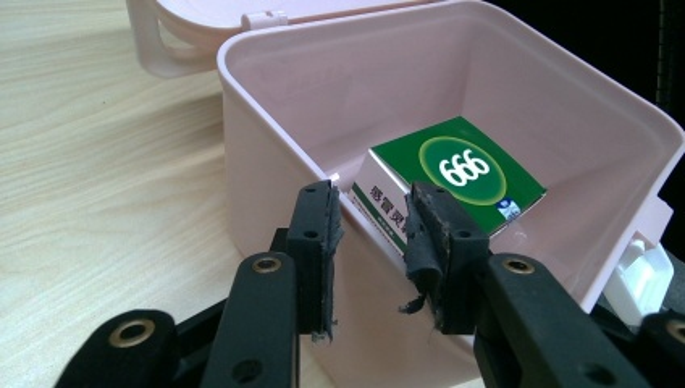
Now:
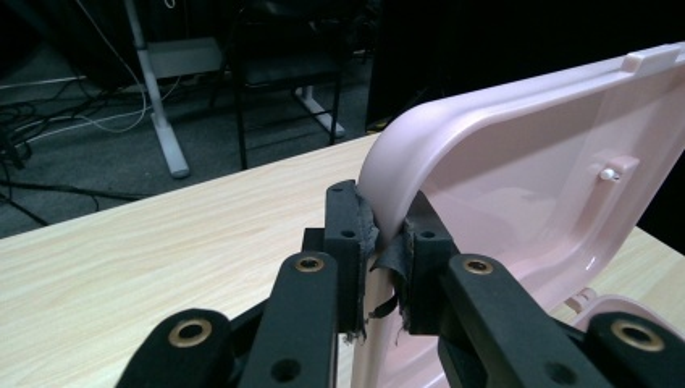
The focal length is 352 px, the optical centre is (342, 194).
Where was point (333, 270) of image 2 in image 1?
on the gripper
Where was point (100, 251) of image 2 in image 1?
out of view
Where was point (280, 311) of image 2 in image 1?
on the gripper
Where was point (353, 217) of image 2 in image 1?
on the gripper
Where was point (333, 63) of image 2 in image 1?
out of view
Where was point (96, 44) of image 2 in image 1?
out of view
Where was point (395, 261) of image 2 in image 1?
on the gripper
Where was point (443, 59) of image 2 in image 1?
out of view
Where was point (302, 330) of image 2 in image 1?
on the gripper
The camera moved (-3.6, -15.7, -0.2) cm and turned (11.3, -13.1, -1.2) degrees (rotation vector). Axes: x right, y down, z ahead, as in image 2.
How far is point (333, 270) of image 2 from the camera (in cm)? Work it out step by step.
Same point in image 1: it moves with the camera, so can't triangulate
Estimated depth ~ 6.9 cm
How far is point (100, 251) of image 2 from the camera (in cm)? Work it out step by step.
Same point in image 1: out of view, so can't triangulate
Estimated depth ~ 38.1 cm
